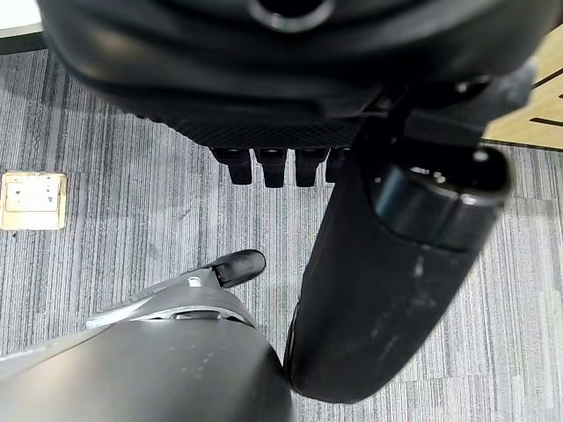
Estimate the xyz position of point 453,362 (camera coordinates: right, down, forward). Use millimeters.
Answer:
(408, 365, 693)

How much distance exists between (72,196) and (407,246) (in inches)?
28.20

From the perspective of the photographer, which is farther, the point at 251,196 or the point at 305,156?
the point at 251,196

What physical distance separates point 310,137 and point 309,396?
0.082 meters

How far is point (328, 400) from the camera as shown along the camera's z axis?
8.4 cm

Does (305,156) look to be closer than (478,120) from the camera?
No

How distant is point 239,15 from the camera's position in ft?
0.131

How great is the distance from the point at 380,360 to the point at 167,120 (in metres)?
0.078

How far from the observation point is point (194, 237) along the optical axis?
1.975 feet

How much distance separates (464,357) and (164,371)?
850 millimetres

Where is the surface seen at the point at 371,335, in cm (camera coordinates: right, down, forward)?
(1.8, 2.7, 6.2)

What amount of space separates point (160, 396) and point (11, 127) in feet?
2.586

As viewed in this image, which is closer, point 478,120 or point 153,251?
point 478,120

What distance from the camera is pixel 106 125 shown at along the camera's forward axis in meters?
0.595

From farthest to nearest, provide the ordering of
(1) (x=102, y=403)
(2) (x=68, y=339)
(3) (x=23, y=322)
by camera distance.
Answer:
(3) (x=23, y=322)
(2) (x=68, y=339)
(1) (x=102, y=403)

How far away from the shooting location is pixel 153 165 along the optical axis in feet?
1.984

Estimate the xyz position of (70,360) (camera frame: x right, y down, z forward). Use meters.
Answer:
(-0.076, 0.047, 0.089)

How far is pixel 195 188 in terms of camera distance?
2.024 ft

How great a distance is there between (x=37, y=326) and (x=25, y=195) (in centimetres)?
26.7

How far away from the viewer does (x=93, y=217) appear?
0.568 meters

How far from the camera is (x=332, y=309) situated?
6.3cm

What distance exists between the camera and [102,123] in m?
0.594

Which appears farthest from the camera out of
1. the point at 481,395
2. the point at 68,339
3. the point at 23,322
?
the point at 481,395
